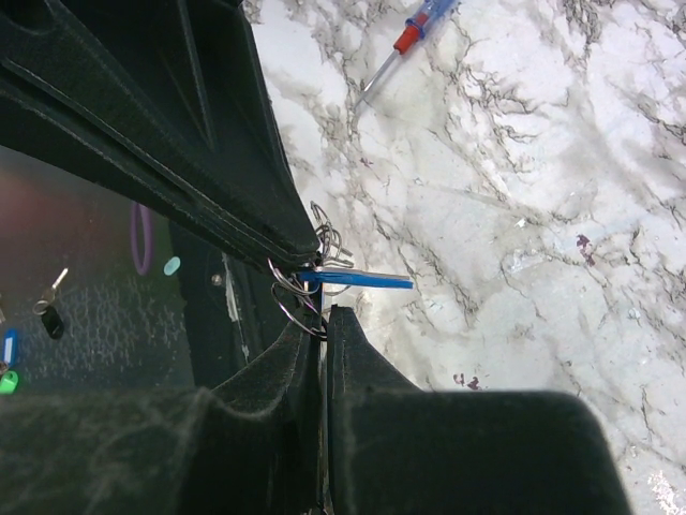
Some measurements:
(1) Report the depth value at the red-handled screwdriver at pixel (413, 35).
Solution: 40.4 cm
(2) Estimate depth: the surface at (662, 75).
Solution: 32.5 cm
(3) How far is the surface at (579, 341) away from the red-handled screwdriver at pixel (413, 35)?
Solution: 31.2 cm
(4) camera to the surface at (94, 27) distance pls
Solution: 9.8 cm
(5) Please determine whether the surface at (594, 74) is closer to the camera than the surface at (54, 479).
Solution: No
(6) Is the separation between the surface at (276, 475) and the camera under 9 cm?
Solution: Yes
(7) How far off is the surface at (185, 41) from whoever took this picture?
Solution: 10.9 cm
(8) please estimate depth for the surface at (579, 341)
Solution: 29.9 cm
